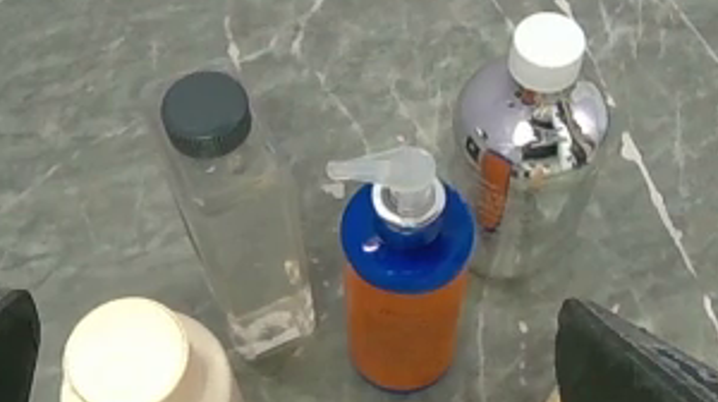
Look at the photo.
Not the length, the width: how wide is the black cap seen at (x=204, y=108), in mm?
I'd estimate 35 millimetres.
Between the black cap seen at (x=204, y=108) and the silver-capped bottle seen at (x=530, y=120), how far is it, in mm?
My estimate is 150 millimetres.
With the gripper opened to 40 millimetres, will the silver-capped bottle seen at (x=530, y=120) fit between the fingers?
No.
